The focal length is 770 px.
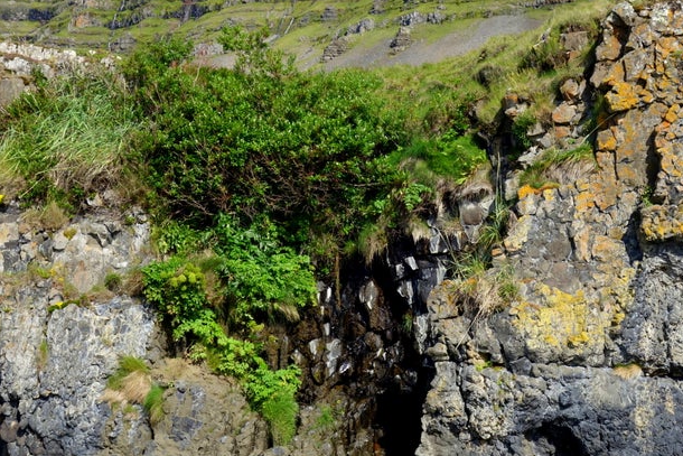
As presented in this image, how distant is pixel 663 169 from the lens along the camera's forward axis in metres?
10.3

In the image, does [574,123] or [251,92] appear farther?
[251,92]

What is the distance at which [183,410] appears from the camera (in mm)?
11816

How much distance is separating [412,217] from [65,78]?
24.2 feet

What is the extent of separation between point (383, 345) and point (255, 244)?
279 cm

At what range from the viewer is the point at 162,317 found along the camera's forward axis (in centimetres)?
1272

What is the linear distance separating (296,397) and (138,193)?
4.46m

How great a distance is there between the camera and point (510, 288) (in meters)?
10.7

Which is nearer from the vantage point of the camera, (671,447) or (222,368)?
(671,447)

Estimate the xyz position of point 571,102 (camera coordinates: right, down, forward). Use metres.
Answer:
(3.51, -1.91, 11.54)

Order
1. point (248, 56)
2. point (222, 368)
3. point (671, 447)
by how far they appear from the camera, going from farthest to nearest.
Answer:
1. point (248, 56)
2. point (222, 368)
3. point (671, 447)

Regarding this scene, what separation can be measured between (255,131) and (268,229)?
5.49 ft

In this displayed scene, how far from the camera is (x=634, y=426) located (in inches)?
400

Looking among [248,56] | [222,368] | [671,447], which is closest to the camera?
[671,447]

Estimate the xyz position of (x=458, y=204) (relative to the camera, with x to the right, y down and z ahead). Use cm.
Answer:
(187, -38, 1223)

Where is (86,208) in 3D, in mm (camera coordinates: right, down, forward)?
(-4349, -333, 13459)

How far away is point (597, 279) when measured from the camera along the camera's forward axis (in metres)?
10.7

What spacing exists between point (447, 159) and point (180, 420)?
19.2 feet

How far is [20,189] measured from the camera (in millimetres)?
13356

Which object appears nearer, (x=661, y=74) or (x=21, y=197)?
(x=661, y=74)

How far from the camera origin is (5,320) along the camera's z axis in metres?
12.2

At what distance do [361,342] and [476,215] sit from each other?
112 inches

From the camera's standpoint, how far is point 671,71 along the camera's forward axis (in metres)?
10.6
